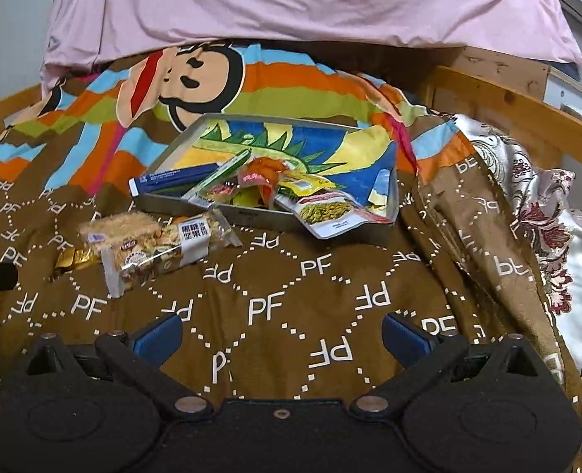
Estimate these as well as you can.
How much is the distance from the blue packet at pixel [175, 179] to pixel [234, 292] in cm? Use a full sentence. The vector from the blue packet at pixel [175, 179] to pixel [234, 292] has a length of 22.1 cm.
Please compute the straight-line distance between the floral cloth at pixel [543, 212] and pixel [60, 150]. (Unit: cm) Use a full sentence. The floral cloth at pixel [543, 212] and pixel [60, 150] are 74.3 cm apart.
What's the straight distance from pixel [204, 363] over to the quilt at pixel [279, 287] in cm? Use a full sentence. Pixel [204, 363] and the quilt at pixel [279, 287] are 9.4 cm apart.
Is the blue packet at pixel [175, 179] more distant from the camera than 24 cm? Yes.
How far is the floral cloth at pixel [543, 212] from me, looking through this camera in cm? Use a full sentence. The distance between the camera and the floral cloth at pixel [543, 212] comes out to 25.0 cm.
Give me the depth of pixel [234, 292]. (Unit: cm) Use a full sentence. The distance from the camera to pixel [234, 292] is 27.4 cm.
